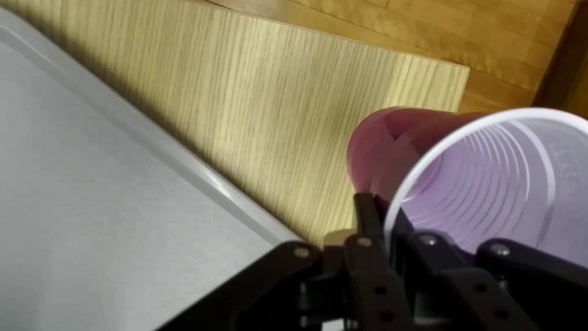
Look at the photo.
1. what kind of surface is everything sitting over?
a light wood-grain tabletop
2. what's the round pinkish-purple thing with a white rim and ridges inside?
it's a plastic cup.
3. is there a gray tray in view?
yes, there's a gray tray on the left side.
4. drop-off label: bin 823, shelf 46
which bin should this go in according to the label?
it should go in bin 823.
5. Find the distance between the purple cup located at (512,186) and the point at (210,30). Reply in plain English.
The distance of the purple cup located at (512,186) from the point at (210,30) is about 200 millimeters.
